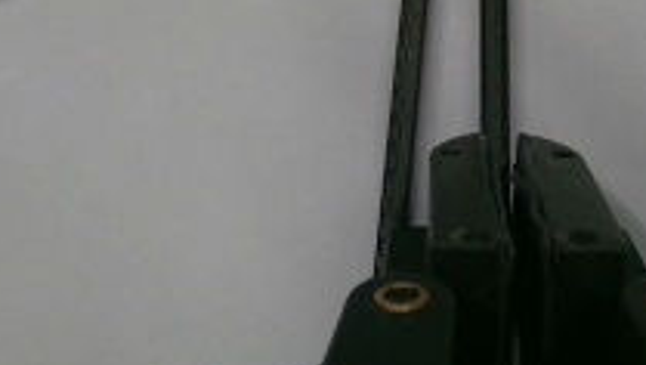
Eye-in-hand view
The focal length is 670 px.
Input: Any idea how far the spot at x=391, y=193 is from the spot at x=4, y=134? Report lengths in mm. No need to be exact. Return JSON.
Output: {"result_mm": 72}
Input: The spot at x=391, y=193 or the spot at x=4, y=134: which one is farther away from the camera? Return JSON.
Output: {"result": "spot at x=4, y=134"}
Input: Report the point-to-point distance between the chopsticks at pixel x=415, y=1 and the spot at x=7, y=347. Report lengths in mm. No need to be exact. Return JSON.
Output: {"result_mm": 89}
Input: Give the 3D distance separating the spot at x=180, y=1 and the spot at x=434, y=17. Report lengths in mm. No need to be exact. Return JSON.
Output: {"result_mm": 49}
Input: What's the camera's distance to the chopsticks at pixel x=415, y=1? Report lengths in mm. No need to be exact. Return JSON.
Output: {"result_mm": 122}
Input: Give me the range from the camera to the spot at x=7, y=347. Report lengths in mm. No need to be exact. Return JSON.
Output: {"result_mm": 117}
